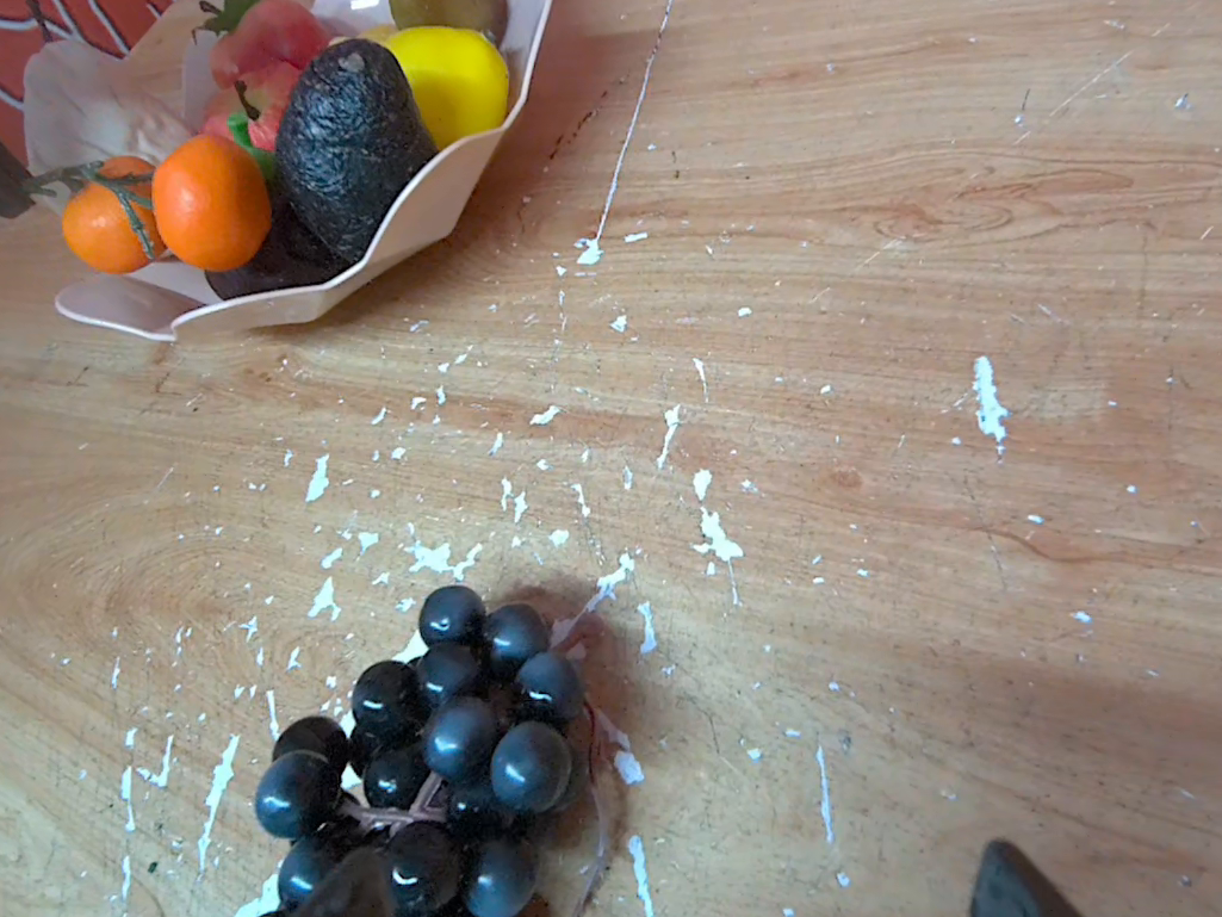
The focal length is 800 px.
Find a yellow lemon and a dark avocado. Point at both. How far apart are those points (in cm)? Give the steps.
Yellow lemon: at (460, 80), depth ≈ 34.0 cm
Dark avocado: at (357, 144), depth ≈ 28.5 cm
Offset in the image plane ≈ 4.9 cm
Depth offset = 34.0 - 28.5 = 5.5 cm
Straight-line distance = sqrt(offset in the image plane^2 + depth offset^2) = sqrt(4.9^2 + 5.5^2) = 7.4 cm
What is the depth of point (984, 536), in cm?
22.3
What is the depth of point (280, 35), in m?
0.399
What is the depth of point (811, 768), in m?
0.207
